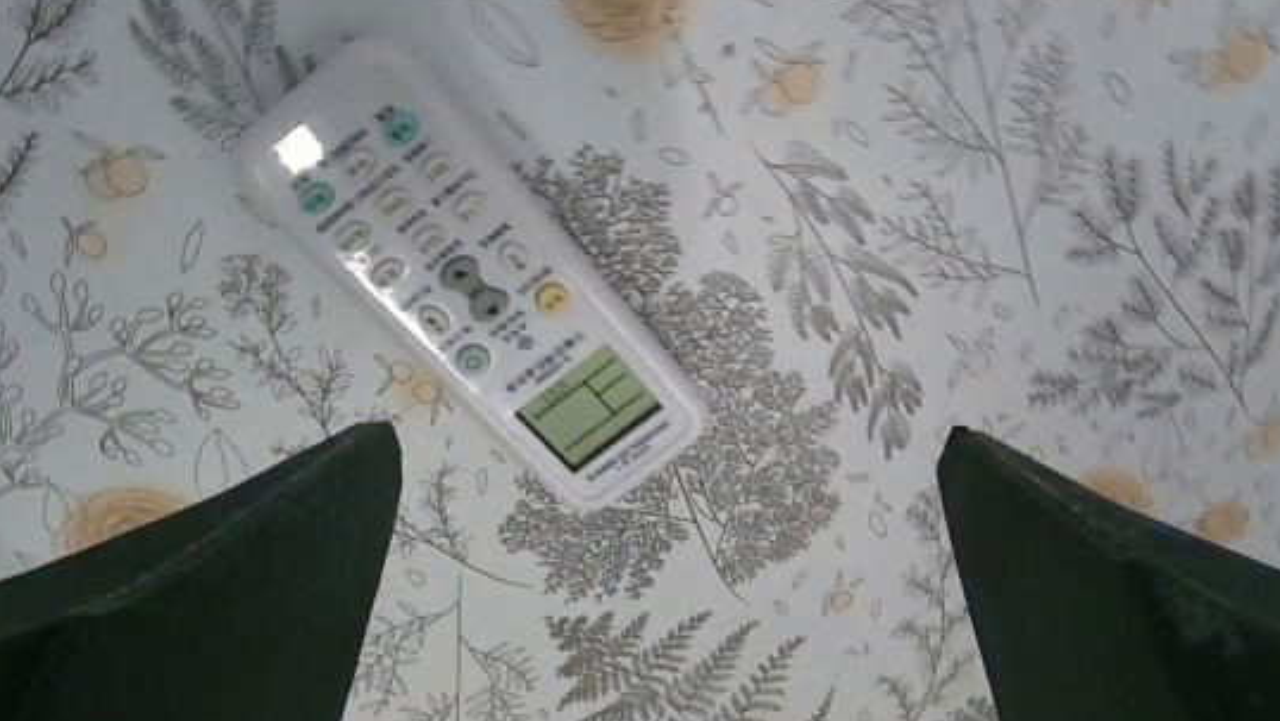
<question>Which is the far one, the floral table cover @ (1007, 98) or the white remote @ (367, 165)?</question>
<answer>the floral table cover</answer>
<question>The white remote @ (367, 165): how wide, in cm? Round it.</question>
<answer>about 5 cm</answer>
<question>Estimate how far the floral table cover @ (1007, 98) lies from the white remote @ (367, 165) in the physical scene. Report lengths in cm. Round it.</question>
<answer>about 17 cm</answer>
